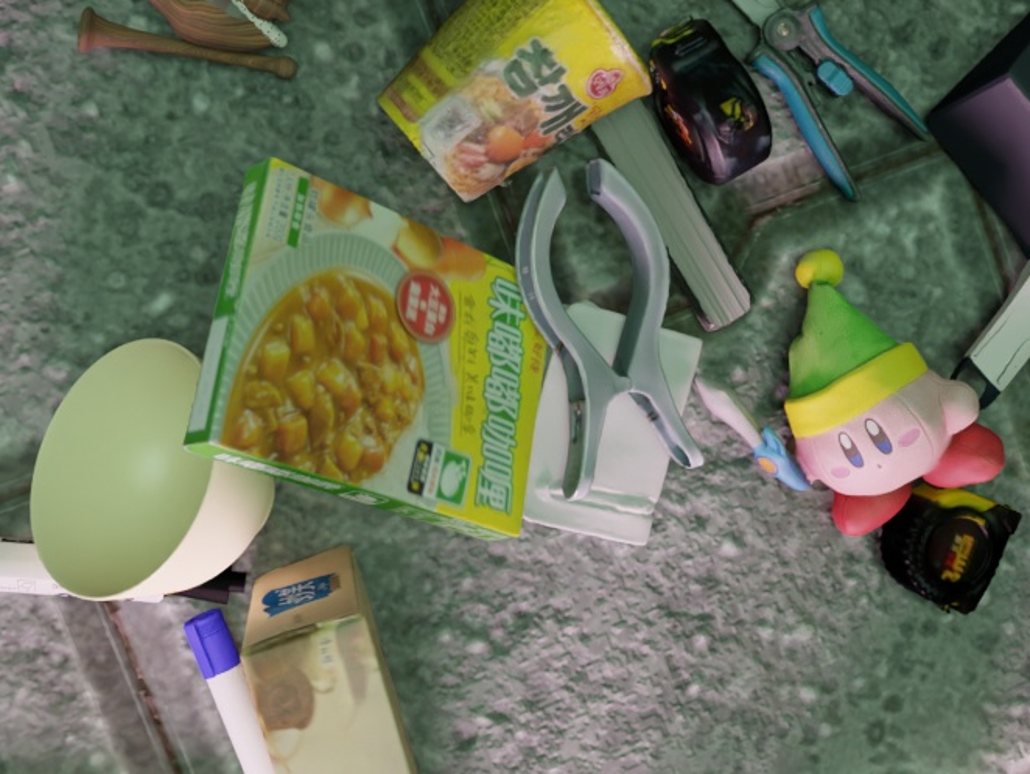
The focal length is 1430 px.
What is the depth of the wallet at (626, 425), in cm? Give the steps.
Opposite edges: (614, 311), (553, 529)
Physical size ≈ 11.6 cm
Size in pixels = √((614 − 553)² + (529 − 311)²) = 226 px
Distance = focal length × physical size / size in pixels = 1430 × 11.6 / 226 = 73.4 cm
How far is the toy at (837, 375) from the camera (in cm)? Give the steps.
Opposite edges: (794, 266), (1002, 469)
Physical size ≈ 15.2 cm
Size in pixels = √((1002 − 794)² + (469 − 266)²) = 291 px
Distance = focal length × physical size / size in pixels = 1430 × 15.2 / 291 = 74.7 cm
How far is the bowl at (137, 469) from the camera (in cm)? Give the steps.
Opposite edges: (152, 339), (152, 600)
Physical size ≈ 12.1 cm
Size in pixels = 600 − 339 = 261 px
Distance = focal length × physical size / size in pixels = 1430 × 12.1 / 261 = 66.3 cm
